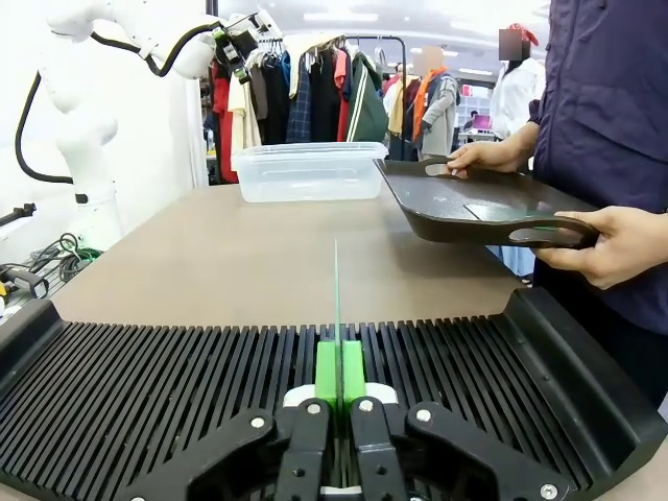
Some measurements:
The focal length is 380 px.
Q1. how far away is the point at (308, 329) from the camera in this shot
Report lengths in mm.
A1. 297 mm

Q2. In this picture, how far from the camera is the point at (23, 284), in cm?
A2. 65.8 cm

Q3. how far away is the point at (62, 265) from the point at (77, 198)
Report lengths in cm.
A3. 17.9 cm

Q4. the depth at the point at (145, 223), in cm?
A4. 68.0 cm

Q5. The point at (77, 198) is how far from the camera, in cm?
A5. 80.1 cm

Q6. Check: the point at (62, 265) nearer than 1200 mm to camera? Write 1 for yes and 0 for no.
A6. 1

